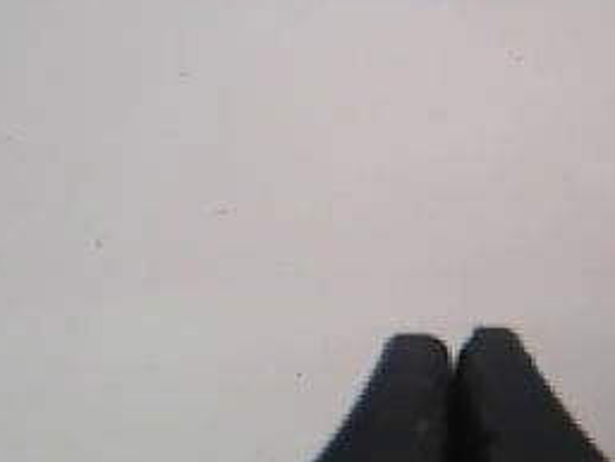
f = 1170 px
Input: Which lies at a shorter distance from the camera: the spot at pixel x=577, y=3 or the spot at pixel x=405, y=254?
Output: the spot at pixel x=405, y=254
Input: What's the depth to the spot at pixel x=41, y=1?
Output: about 64.8 cm
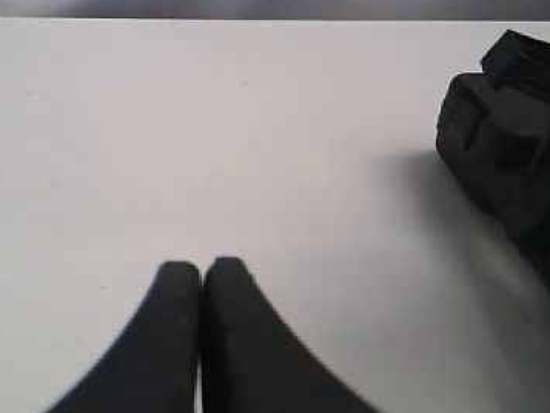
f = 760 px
Input: Which lies at a shorter distance from the camera: the spot at pixel x=518, y=19 or the spot at pixel x=176, y=133?
Output: the spot at pixel x=176, y=133
Input: What's the depth to the spot at pixel x=433, y=213?
Output: about 46.2 cm
